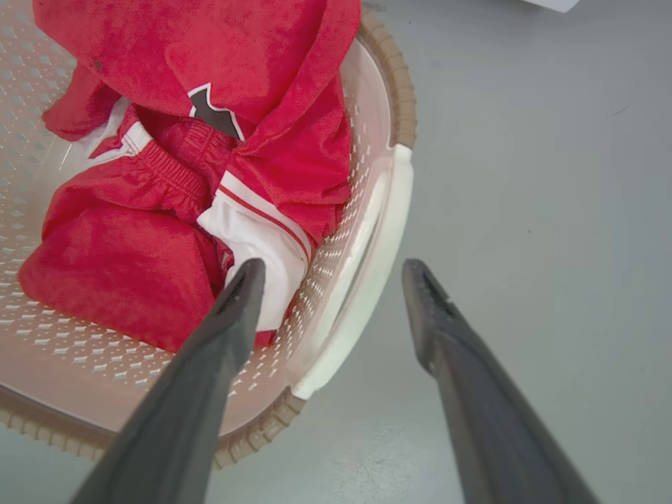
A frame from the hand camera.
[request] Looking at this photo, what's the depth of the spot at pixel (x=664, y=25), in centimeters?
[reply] 35.6 centimeters or so.
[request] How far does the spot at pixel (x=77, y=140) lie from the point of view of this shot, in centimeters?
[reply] It's 29.5 centimeters away.
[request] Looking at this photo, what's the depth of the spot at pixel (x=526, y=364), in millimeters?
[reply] Looks like 319 millimeters.
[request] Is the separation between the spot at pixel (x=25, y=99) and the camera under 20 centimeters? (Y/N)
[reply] N
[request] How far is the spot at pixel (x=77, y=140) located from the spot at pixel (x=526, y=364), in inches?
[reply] About 17.8 inches, straight-line.
